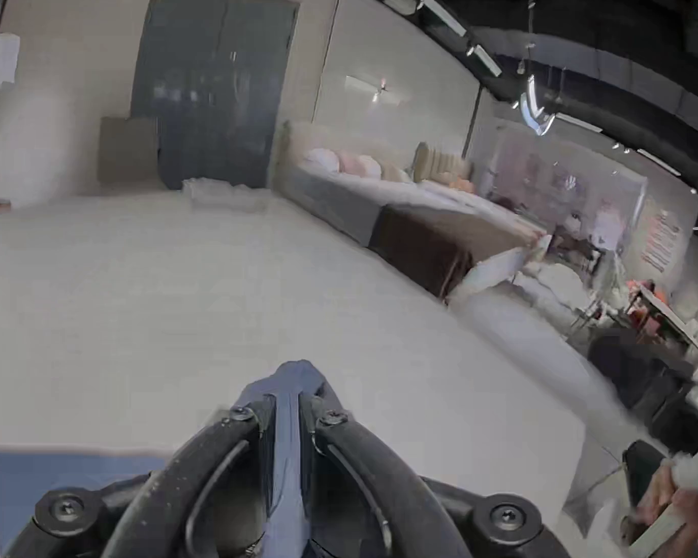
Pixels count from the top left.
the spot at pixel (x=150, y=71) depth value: 1.59 m
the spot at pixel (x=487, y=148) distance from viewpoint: 5.11 m
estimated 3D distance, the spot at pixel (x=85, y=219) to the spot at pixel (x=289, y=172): 2.35 m
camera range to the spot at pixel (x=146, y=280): 0.46 m
